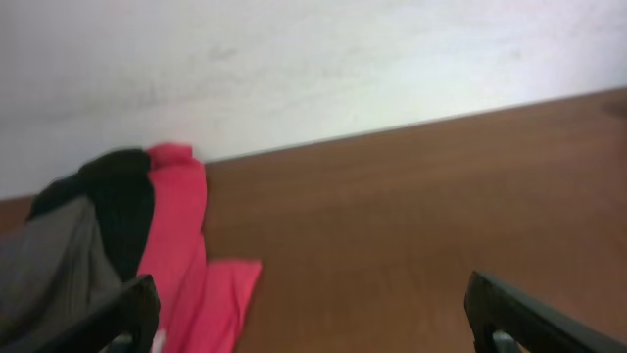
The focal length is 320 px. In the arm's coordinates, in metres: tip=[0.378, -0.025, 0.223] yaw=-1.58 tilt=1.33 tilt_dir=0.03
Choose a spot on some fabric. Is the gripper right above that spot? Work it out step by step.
Fabric: at (57, 273)
Spot straight below the gripper: below the image
Gap right in the image ≈ -0.311 m
Gap up in the image ≈ 0.146 m
Image right, in the arm's axes = (cos(yaw), sin(yaw)) = (cos(-1.58), sin(-1.58)) = (-0.009, -1.000)
Image up, in the arm's axes = (-sin(yaw), cos(yaw)) = (1.000, -0.009)
Move = gap right * image right + gap up * image up = -0.311 * (-0.009, -1.000) + 0.146 * (1.000, -0.009) = (0.149, 0.310) m
New position = tip + move = (0.378, -0.025) + (0.149, 0.310) = (0.527, 0.285) m
Distance to move = sqrt(0.149^2 + 0.310^2) = 0.344 m
Lined up (within 0.02 m)? 0.344 >= 0.02, so no
